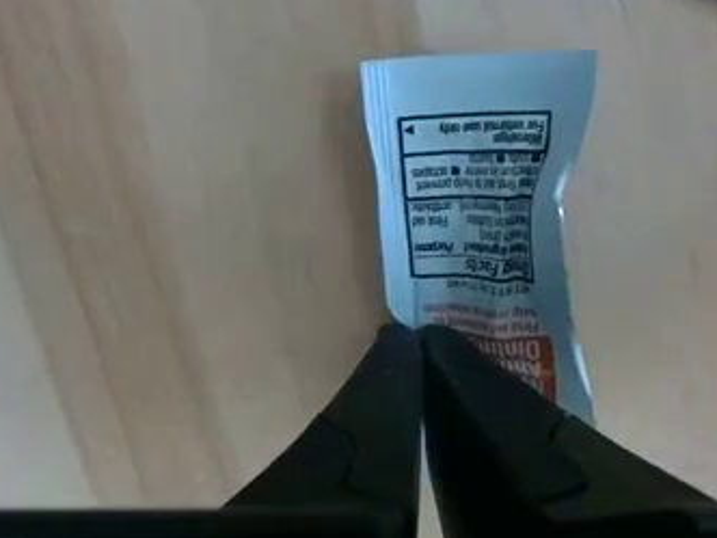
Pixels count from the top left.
- camera-to-single packet seen at (480, 204) distance: 3.6in
- camera-to-spot at (31, 3) distance: 3.8in
- camera-to-spot at (141, 495) distance: 4.7in
- camera-to-spot at (674, 24) distance: 3.5in
- camera-to-spot at (102, 184) distance: 4.1in
- camera-to-spot at (230, 240) distance: 4.1in
- distance between the spot at (31, 3) and the single packet seen at (480, 204): 2.7in
- the spot at (193, 253) distance from lens: 4.2in
